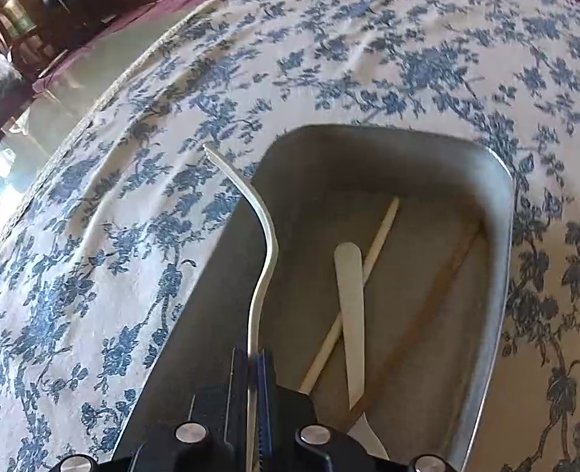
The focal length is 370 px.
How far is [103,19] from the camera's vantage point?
1.43 m

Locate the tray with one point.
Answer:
(501, 239)

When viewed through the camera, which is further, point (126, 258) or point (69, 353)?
point (126, 258)

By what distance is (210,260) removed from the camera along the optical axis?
15.8cm

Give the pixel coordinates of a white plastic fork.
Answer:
(271, 252)

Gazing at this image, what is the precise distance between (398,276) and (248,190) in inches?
3.50

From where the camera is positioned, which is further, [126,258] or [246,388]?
[126,258]

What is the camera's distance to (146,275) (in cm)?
23.8

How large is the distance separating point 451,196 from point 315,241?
83 mm

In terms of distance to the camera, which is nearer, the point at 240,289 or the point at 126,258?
the point at 240,289

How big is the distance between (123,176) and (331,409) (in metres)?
0.28

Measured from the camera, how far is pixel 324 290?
19.5 centimetres

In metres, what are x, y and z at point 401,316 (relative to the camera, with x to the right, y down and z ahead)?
(0.056, 0.039, 0.175)

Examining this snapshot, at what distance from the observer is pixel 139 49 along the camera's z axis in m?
0.55

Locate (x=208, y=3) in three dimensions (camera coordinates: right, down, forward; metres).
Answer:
(-0.136, -0.430, 0.564)

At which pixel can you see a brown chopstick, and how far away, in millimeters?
(427,311), 172 millimeters

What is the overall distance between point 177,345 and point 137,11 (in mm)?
1667

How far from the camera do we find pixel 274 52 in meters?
0.37

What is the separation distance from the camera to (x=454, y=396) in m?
0.15

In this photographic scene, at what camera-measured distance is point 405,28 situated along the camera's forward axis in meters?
0.34
